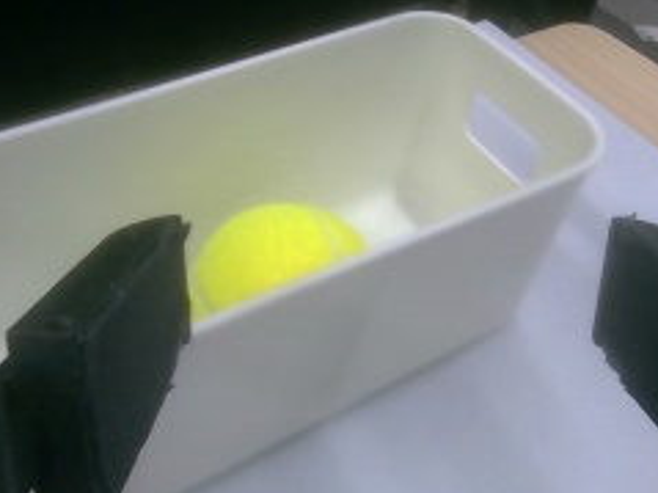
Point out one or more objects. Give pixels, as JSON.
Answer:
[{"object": "yellow tennis ball", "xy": [276, 249]}]

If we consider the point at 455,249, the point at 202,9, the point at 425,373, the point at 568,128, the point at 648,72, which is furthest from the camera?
the point at 202,9

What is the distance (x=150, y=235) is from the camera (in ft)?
0.26

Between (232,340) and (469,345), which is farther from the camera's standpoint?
(469,345)

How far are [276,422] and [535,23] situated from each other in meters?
1.35

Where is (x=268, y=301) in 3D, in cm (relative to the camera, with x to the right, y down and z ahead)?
(-1.4, 1.3, 14.5)

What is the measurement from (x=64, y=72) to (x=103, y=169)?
1052mm

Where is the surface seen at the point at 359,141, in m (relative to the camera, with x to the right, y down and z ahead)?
(0.013, -0.046, 0.259)

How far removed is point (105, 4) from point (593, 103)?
96.5 cm

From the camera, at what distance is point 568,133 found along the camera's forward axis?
0.654 feet

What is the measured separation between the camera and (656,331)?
0.09m

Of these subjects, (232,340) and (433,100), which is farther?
(433,100)

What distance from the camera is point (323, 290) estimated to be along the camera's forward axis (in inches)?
6.01

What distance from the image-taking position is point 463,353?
0.794ft

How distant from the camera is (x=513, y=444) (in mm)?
219

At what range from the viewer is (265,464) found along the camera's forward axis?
0.22 metres

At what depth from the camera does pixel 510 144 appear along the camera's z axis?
0.32 meters
